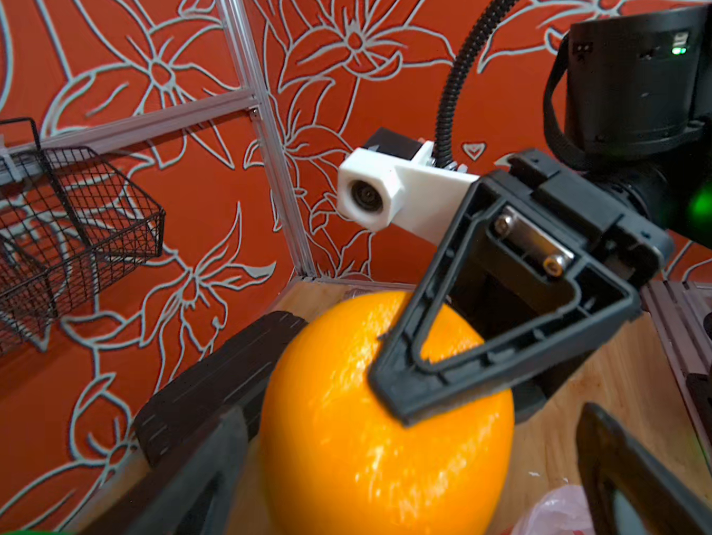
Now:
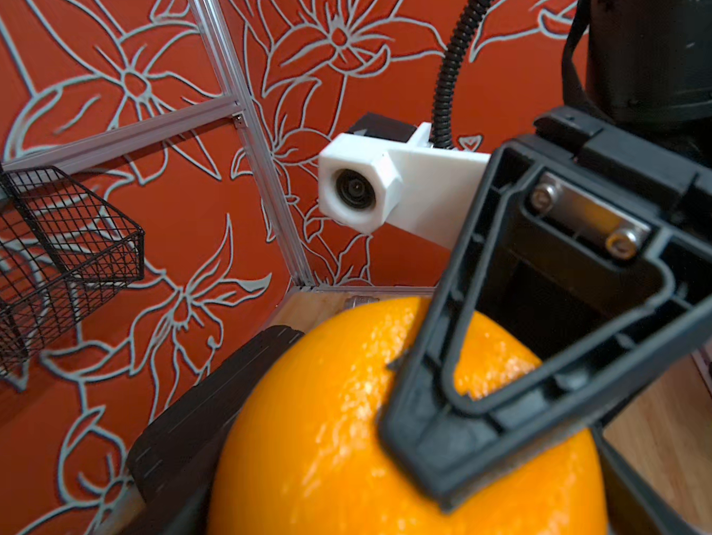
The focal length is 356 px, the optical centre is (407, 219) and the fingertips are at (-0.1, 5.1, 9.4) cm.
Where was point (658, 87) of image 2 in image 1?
[620, 127]
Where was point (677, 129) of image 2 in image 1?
[641, 159]
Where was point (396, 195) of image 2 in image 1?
[400, 202]
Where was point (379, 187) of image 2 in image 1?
[386, 196]
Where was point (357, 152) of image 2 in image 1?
[369, 167]
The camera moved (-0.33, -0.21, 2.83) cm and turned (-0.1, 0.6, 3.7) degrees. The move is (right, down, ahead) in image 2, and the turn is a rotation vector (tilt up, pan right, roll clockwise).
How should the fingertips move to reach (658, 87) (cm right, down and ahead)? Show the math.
In image 1: (620, 127)
Lens distortion: small
Without the rotation = (620, 127) rotated by (0.1, -0.6, -3.7) degrees = (609, 114)
Parallax in x = 609 - 658 = -49 px
Pixels from centre = 609 - 407 = 202 px
Depth = (focal length × move right - pixels from centre × move ahead) / parallax = (356 × (-0.33) - 202 × 2.83) / (-49) = (-117.48 - 571.66) / (-49) = -689.14 / (-49) = 14.1 cm
Right of the camera ≈ 10.0 cm
Down from the camera ≈ -4.9 cm
From the fingertips = (right, down, depth) - fingertips = (10.0, -4.9, 14.1) - (-0.1, 5.1, 9.4) = (10.1, -10.0, 4.7) cm
If I closed now, would that point be between the fingertips? no
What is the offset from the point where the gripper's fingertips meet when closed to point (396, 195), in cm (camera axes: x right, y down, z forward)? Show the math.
In image 1: (400, 202)
Lens distortion: small
Without the rotation = (400, 202) rotated by (0.1, -0.6, -3.7) degrees = (395, 202)
Parallax in y = 202 - 195 = 7 px, too small to triangulate
Depth ≈ 14.9 cm
Right of the camera = (x - centre x) × depth / focal length = (396 - 407) × 14.9 / 356 = -0.5 cm
Down from the camera = (y - centre y) × depth / focal length = (195 - 219) × 14.9 / 356 = -1.0 cm
From the fingertips = (right, down, depth) - fingertips = (-0.5, -1.0, 14.9) - (-0.1, 5.1, 9.4) = (-0.4, -6.1, 5.5) cm
If I closed now, would that point be between the fingertips? no
